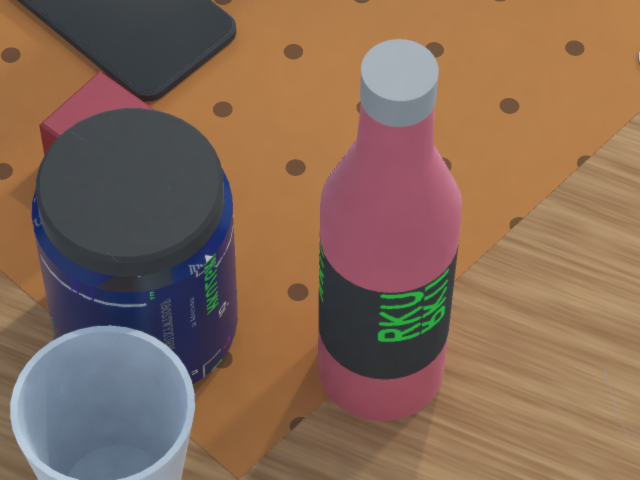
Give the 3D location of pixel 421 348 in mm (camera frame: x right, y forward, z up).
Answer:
(45, 977, -48)

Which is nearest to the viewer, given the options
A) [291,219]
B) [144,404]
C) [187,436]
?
[187,436]

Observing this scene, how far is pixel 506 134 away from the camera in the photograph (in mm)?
1115

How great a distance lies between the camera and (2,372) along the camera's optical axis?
1038 mm

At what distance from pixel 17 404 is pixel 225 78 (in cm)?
26.7

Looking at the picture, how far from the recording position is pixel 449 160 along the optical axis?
3.629ft

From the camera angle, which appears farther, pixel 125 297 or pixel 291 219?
pixel 291 219

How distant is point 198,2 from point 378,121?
1.041ft

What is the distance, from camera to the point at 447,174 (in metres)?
0.91

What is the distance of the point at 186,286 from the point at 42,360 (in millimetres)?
70

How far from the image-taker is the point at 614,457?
1.02m

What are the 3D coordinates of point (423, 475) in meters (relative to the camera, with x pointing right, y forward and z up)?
(0.048, 1.011, -0.109)

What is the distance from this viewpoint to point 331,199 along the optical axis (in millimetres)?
913

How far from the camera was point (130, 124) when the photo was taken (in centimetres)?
96.9

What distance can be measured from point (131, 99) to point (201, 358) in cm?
14.1

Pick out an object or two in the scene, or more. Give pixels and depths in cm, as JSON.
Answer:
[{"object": "bottle", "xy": [388, 245], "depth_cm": 90.3}]

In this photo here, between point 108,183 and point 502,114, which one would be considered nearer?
point 108,183

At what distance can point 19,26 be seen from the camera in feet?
3.77
